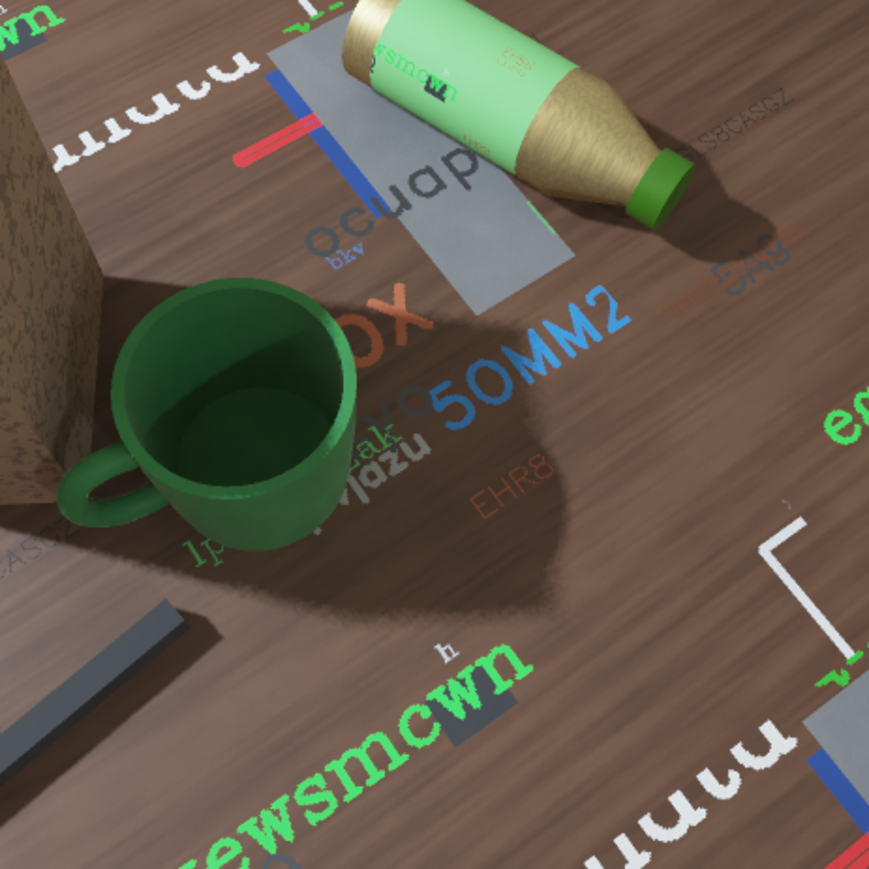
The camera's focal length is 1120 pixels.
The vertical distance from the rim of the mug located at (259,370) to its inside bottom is 6.9 centimeters.
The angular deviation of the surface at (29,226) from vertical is 0°.
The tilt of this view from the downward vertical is 23°.
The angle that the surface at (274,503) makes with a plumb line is 2°.
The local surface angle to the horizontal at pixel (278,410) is 0°.
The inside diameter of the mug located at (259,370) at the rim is 7.0 centimeters.
